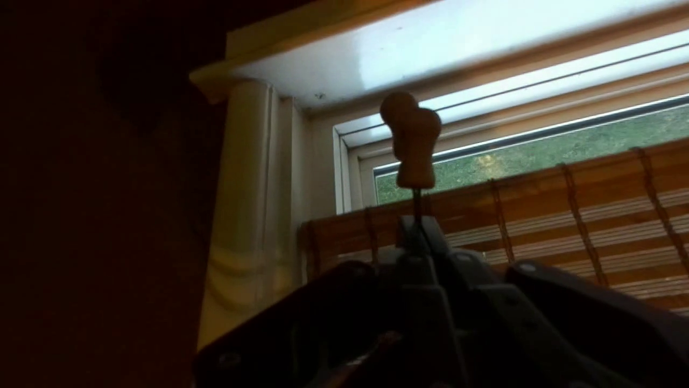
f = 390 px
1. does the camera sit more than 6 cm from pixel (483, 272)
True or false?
true
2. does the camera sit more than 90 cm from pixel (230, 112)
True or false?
false
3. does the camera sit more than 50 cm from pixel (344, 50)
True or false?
false
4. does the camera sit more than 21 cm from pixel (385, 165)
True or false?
true
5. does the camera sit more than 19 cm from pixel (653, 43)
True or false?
true
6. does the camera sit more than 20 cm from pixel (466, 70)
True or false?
true
